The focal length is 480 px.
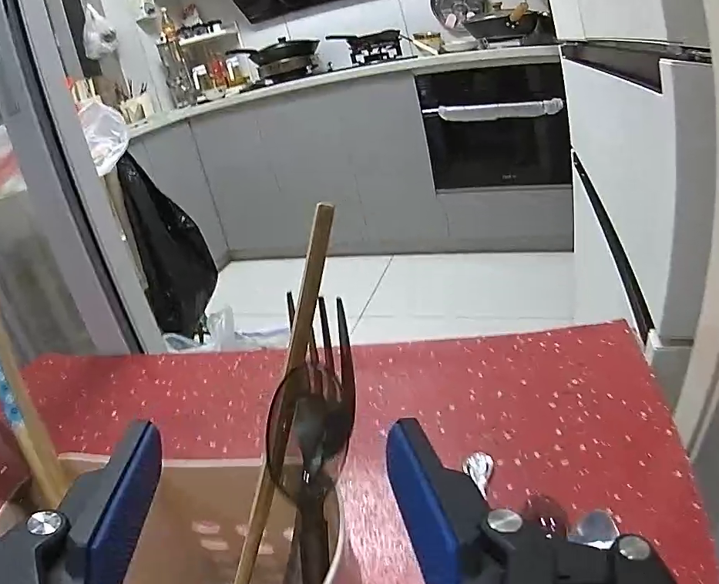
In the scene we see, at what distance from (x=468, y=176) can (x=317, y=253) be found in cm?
171.1

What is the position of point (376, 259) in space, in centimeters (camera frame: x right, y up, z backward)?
(7.3, 13.8, -201.6)

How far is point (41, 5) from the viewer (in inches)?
15.49

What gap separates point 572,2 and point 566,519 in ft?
2.735

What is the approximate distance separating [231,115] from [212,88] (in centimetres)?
45.0

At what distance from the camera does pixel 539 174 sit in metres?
1.662

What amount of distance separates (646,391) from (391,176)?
1610mm

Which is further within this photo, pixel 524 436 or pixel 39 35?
pixel 39 35

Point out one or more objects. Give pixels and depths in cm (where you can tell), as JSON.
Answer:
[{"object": "dark translucent spoon", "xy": [292, 440], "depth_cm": 15.6}, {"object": "fork", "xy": [346, 377]}, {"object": "wooden chopstick", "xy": [297, 369], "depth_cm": 15.4}]

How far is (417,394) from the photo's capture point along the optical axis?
40.0 cm

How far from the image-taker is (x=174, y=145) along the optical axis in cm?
199.1

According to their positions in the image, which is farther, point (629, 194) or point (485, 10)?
point (485, 10)

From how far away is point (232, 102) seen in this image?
1.870 meters

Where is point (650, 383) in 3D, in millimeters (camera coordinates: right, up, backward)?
(251, -72, -343)

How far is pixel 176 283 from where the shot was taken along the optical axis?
882 mm

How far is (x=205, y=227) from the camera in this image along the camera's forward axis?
2.163 metres

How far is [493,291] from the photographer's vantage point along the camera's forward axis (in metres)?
1.634

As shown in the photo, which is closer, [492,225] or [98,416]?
[98,416]
